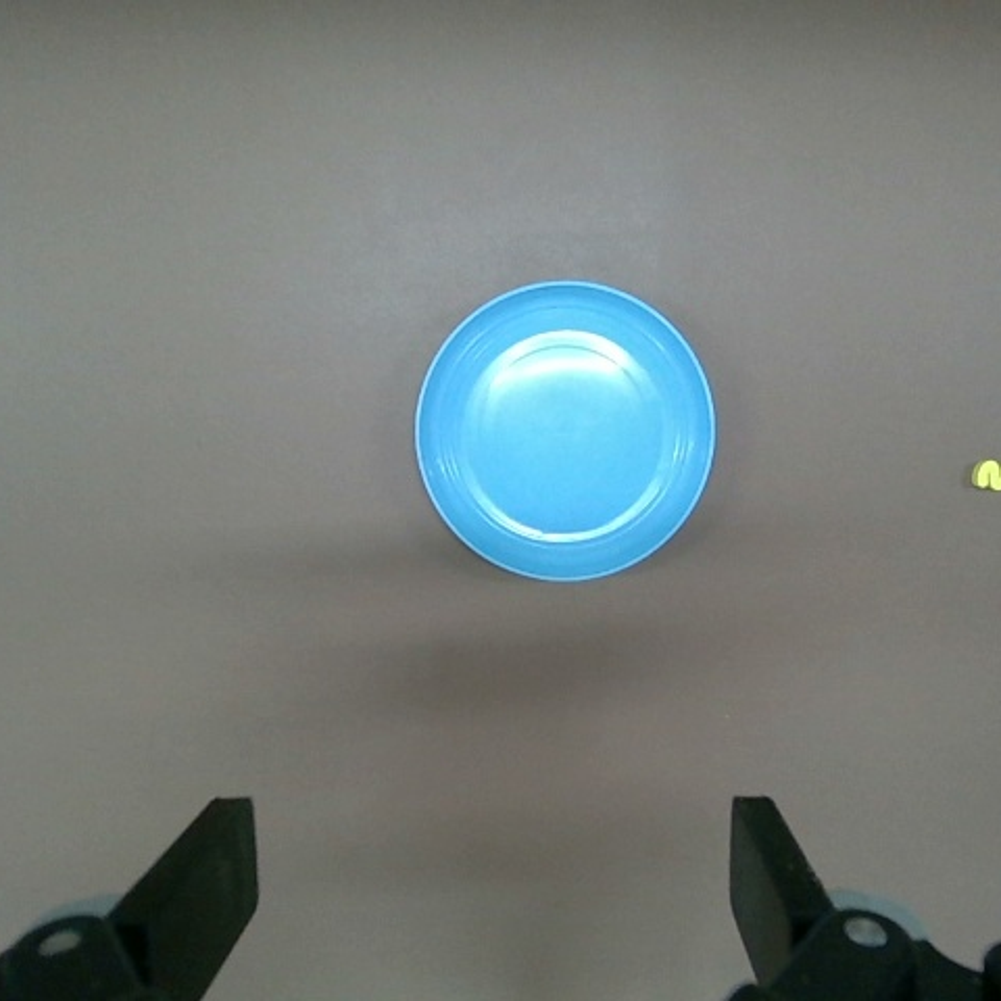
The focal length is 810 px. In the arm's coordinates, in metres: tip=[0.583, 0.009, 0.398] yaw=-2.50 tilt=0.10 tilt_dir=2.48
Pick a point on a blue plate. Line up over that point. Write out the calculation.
Blue plate: at (566, 430)
Where the gripper would land: (515, 495)
Error right in the image ~ 0.036 m
Error up in the image ~ 0.043 m
Image right, in the arm's axes = (cos(yaw), sin(yaw)) = (cos(-2.50), sin(-2.50)) = (-0.801, -0.598)
Image up, in the arm's axes = (-sin(yaw), cos(yaw)) = (0.598, -0.801)
Move = error right * image right + error up * image up = 0.036 * (-0.801, -0.598) + 0.043 * (0.598, -0.801) = (-0.003, -0.056) m
New position = tip + move = (0.583, 0.009) + (-0.003, -0.056) = (0.580, -0.047) m
Distance to move = sqrt((-0.003)**2 + (-0.056)**2) = 0.056 m
Already lined up (within 0.02 m)? 0.056 >= 0.02, so no
